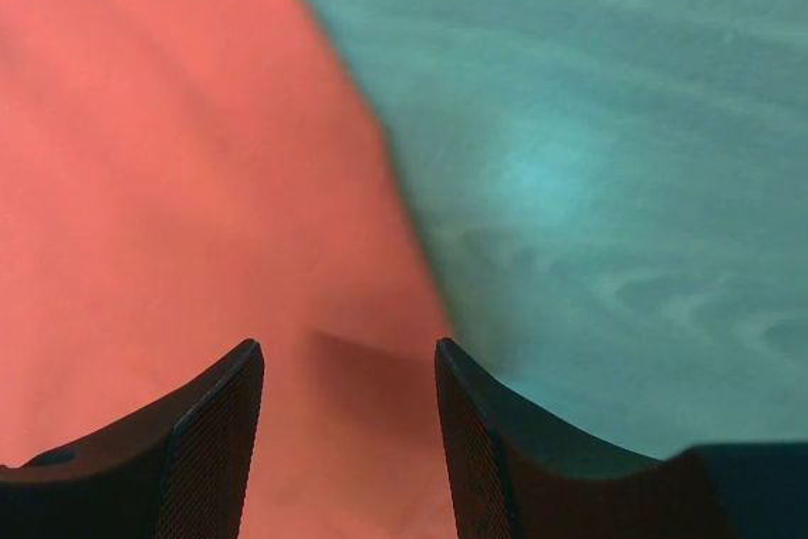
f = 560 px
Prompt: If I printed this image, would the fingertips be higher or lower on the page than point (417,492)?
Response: higher

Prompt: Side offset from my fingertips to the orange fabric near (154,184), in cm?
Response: 6.0 cm to the left

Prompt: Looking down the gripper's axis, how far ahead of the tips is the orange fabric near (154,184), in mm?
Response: 53 mm

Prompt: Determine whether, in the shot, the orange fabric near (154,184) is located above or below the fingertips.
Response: above

